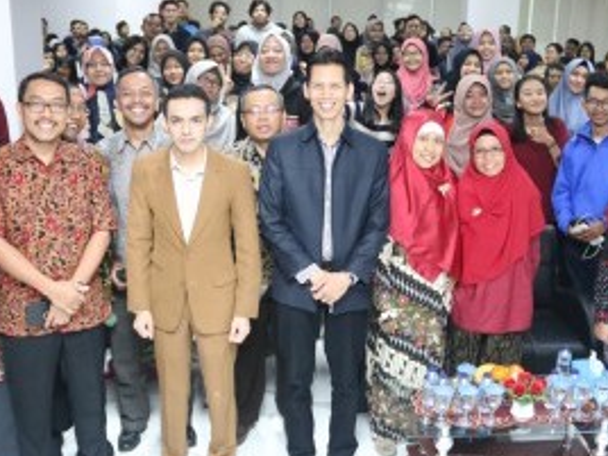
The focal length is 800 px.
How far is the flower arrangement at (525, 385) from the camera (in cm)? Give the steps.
Endpoints: (504, 385), (546, 385)
Real span ≈ 14.5 cm
Span in pixels = 546 − 504 = 42 px
Distance from the camera = focal length × real span ÷ span in pixels = 800 × 14.5 ÷ 42 = 276.2 cm
